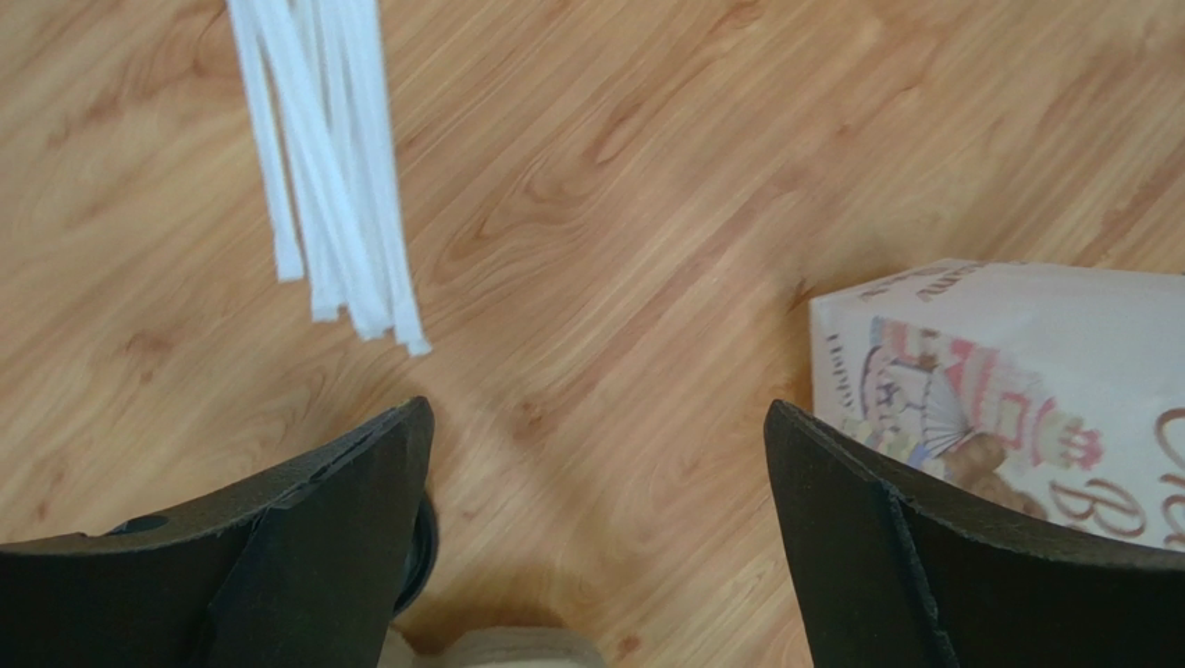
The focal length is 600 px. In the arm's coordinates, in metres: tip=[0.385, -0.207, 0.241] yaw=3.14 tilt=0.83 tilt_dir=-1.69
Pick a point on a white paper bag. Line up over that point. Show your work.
White paper bag: pixel (1002, 368)
Going straight down, the gripper lands at: (552, 349)
Offset right in the image ~ 0.185 m
Offset up in the image ~ 0.002 m
Image right, in the arm's axes = (cos(yaw), sin(yaw)) = (cos(3.14), sin(3.14)) = (-1.000, 0.002)
Image up, in the arm's axes = (-sin(yaw), cos(yaw)) = (-0.002, -1.000)
Move = offset right * image right + offset up * image up = 0.185 * (-1.000, 0.002) + 0.002 * (-0.002, -1.000) = (-0.185, -0.002) m
New position = tip + move = (0.385, -0.207) + (-0.185, -0.002) = (0.200, -0.209) m
Length of the move = sqrt((-0.185)**2 + (-0.002)**2) = 0.185 m
Lined up to begin with (within 0.02 m)? 0.185 >= 0.02, so no
